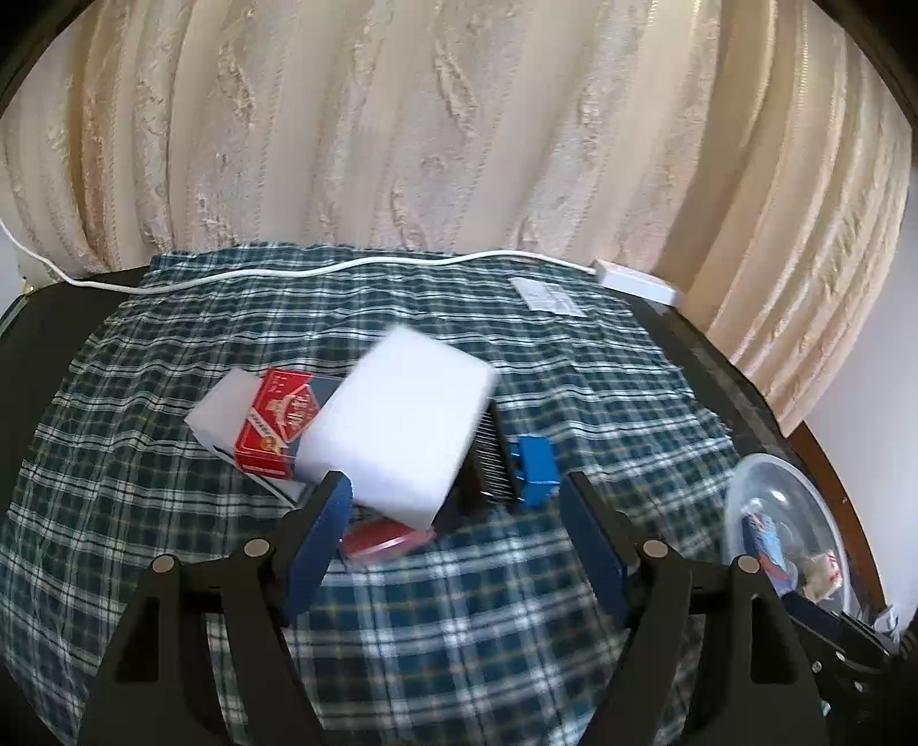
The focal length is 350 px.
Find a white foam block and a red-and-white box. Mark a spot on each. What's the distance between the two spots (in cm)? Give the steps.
White foam block: at (400, 423), depth ≈ 13.5 cm
Red-and-white box: at (288, 402), depth ≈ 16.0 cm
Offset in the image plane ≈ 6.1 cm
Depth offset = 16.0 - 13.5 = 2.5 cm
Distance = √(offset in the image plane² + depth offset²) = √(6.1² + 2.5²) = 6.6 cm
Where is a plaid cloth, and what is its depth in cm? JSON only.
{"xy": [476, 638], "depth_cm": 13.9}
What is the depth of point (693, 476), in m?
0.236
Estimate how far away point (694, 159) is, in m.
0.370
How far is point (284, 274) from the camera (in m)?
0.335
